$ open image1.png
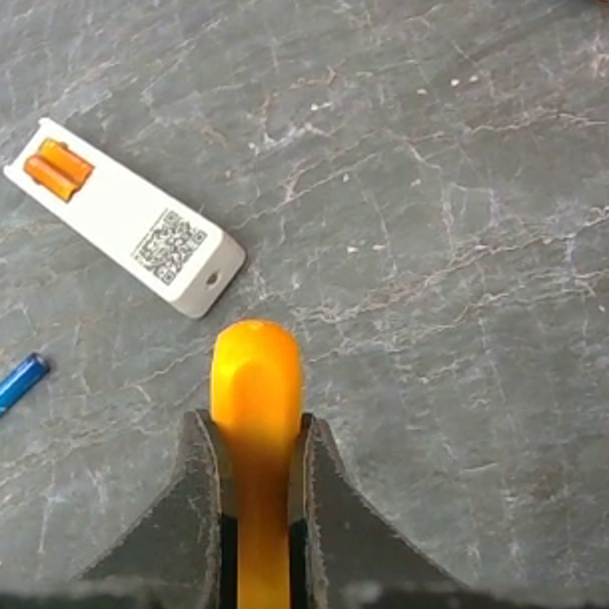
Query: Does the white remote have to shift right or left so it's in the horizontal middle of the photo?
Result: right
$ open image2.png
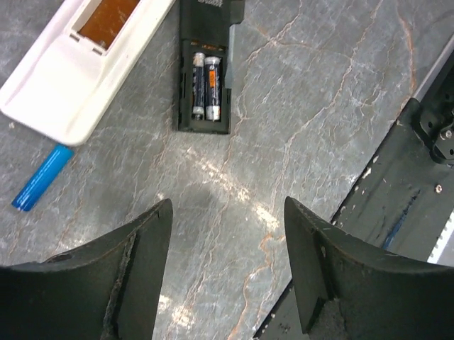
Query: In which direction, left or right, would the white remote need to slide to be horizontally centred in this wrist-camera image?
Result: right
